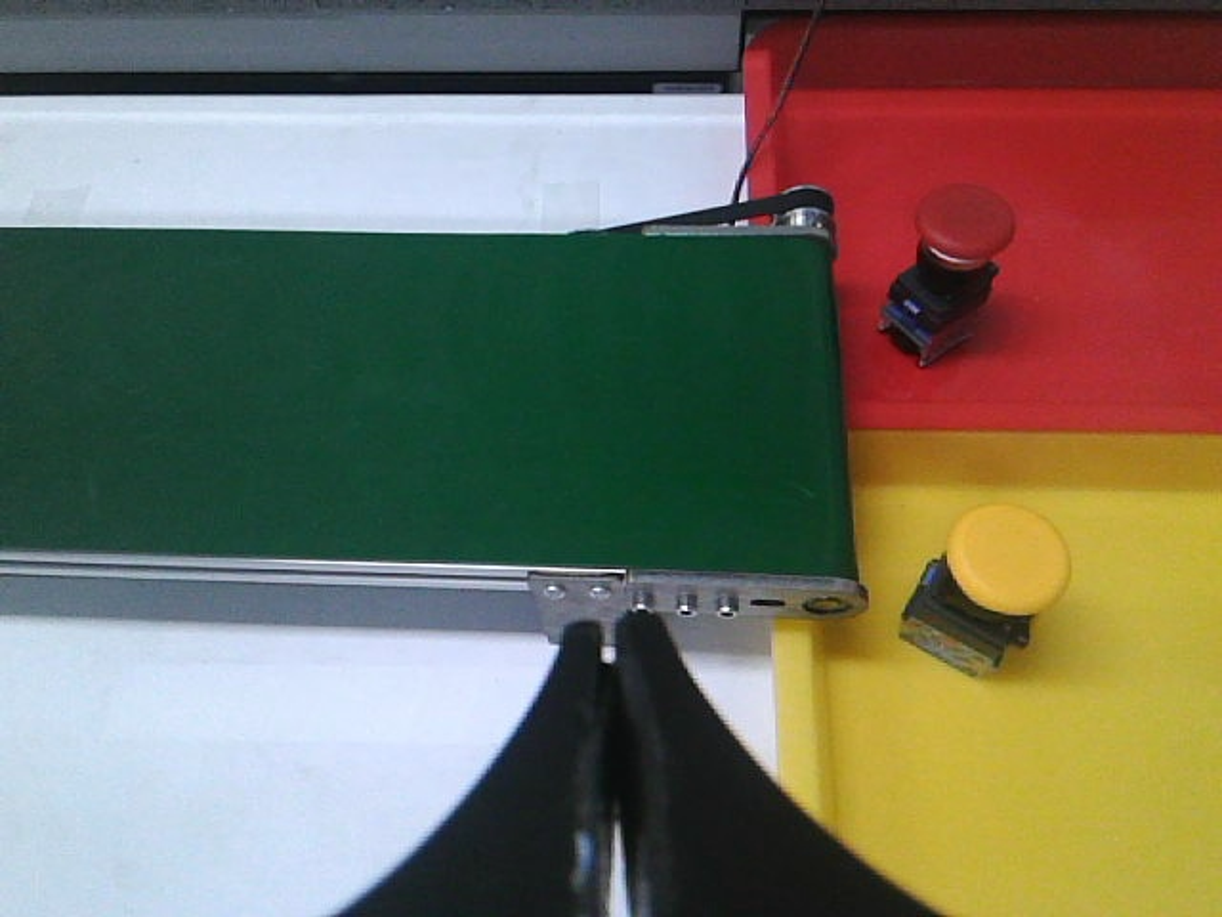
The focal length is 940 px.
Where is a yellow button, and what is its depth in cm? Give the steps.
Pixel: (1007, 554)
Opposite edges: (948, 559), (1068, 559)
Apparent span = 1068 - 948 = 120 px
True span ≈ 3.7 cm
Depth = focal length · true span / apparent span = 940 · 3.7 / 120 = 29.0 cm
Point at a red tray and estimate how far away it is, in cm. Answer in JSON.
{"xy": [1083, 115], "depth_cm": 50.4}
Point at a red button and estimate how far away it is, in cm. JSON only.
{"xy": [965, 220], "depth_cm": 37.1}
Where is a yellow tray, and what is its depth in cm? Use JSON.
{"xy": [1045, 788], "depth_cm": 33.8}
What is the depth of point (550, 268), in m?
0.383
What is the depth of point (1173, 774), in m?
0.337
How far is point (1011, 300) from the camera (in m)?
0.447
